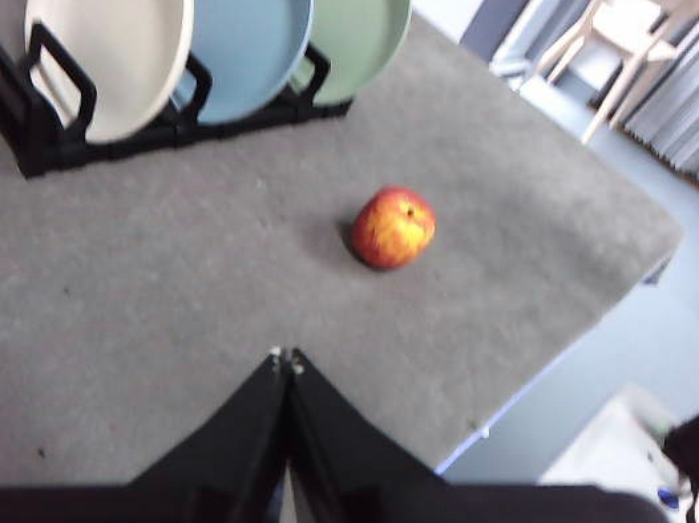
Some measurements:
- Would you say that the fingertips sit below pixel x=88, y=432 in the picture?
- No
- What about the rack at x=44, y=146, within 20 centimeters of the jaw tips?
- No
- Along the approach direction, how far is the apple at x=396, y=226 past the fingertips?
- 15.2 inches
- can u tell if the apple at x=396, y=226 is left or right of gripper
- Right
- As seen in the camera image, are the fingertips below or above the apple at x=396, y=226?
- Below
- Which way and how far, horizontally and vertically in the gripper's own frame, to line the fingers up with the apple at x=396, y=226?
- Right by 3.8 inches / down by 3.8 inches
